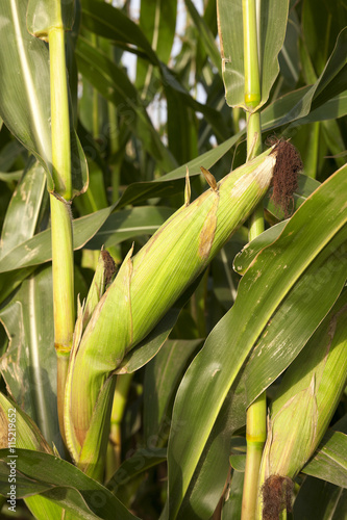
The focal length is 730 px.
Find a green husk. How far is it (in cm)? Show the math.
Position in the image: (155, 286)
Edge pixels: (65, 414), (265, 152)
Span in pixels = sqrt((265 - 65)^2 + (414 - 152)^2) = 330 px
Physical span ≈ 27.0 cm
Distance = focal length * physical span / span in pixels = 730 * 27.0 / 330 = 59.7 cm
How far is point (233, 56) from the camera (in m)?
0.65
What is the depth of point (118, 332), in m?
0.60
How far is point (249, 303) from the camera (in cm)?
62.0
